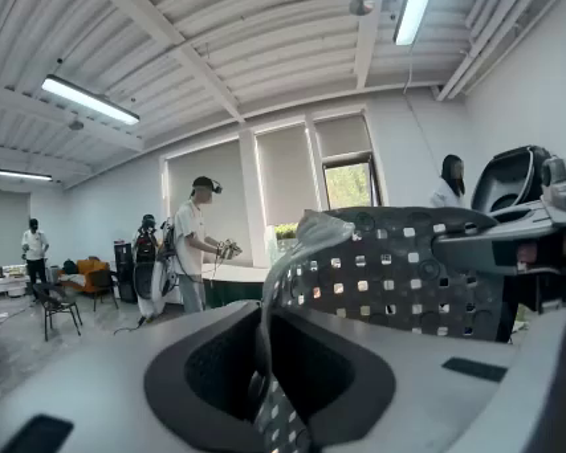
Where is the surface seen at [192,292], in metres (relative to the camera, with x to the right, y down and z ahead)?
(-0.816, 0.617, 1.708)

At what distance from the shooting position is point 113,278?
270.7 centimetres

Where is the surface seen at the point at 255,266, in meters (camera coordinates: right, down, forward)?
(-0.389, 0.577, 2.810)

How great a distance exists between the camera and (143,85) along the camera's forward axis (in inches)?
63.39

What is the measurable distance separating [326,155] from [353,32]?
1530 mm

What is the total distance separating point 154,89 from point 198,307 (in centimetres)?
245.1

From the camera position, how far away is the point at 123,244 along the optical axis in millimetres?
2691

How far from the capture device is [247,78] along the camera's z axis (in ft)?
6.54

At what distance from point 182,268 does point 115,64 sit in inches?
82.81

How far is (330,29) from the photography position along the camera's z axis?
1419 mm

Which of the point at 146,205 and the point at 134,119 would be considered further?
the point at 146,205

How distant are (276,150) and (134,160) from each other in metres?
2.66

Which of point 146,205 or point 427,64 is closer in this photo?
point 427,64

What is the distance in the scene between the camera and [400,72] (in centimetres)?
205.4

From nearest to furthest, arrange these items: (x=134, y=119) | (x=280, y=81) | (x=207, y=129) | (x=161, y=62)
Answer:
(x=161, y=62), (x=134, y=119), (x=280, y=81), (x=207, y=129)

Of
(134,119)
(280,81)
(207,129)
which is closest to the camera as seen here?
(134,119)

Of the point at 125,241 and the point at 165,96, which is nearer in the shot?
the point at 165,96

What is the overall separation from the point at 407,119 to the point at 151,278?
386.8 centimetres

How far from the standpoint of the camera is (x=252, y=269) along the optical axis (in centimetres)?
258.8

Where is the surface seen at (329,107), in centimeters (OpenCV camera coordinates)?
(66.5, -161.9, 247.3)

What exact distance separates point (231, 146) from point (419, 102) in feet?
9.36

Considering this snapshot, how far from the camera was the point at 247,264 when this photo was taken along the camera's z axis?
288.0 centimetres

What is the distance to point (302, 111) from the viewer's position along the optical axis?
8.289ft
